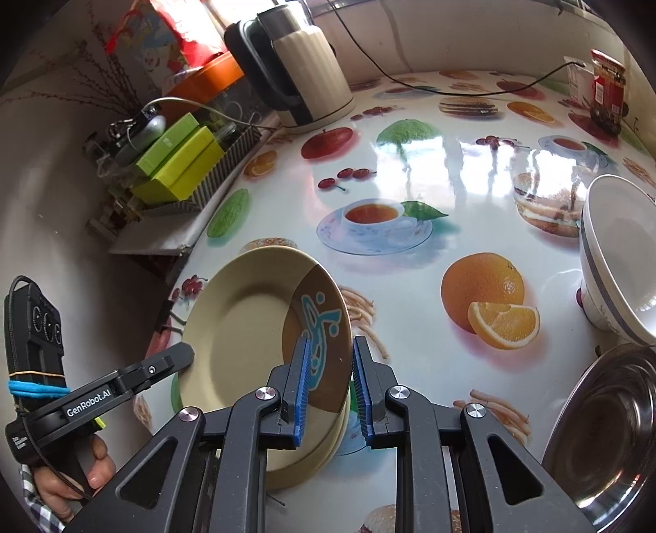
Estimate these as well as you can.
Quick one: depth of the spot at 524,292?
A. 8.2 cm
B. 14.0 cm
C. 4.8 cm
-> B
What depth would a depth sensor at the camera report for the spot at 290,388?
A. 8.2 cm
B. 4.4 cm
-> A
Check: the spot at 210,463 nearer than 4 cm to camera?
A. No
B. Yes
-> A
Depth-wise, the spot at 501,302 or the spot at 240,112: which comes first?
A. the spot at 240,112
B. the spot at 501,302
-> B
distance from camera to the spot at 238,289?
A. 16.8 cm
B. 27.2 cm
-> A
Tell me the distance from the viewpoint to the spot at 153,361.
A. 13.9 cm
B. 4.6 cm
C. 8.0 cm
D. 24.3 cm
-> A
